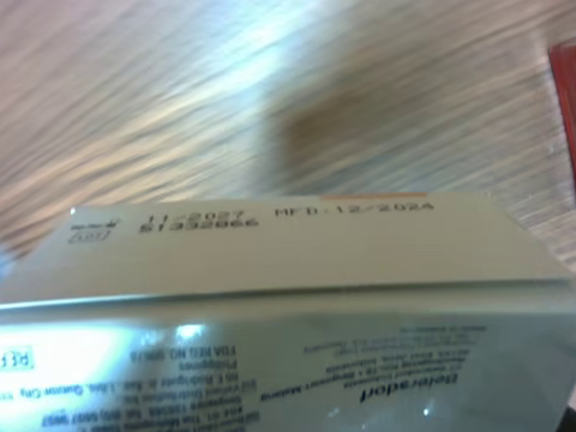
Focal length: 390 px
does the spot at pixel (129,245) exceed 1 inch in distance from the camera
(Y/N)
Y
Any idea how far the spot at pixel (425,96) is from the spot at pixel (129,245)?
about 6 inches
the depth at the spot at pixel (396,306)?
about 2 inches
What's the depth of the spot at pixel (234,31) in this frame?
about 6 inches
